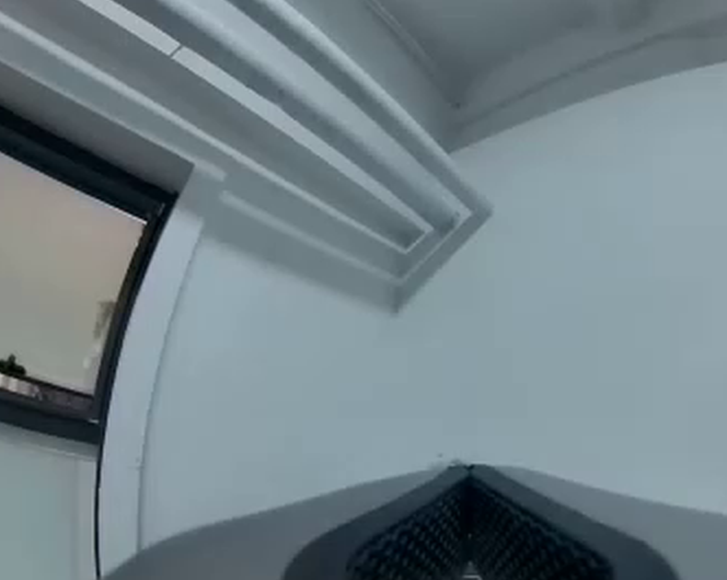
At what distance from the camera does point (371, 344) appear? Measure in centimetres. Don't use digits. one hundred fifty centimetres
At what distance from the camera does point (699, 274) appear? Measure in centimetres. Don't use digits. sixty-two centimetres
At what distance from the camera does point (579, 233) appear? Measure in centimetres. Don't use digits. one hundred centimetres
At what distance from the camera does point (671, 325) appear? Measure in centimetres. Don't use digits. sixty-six centimetres
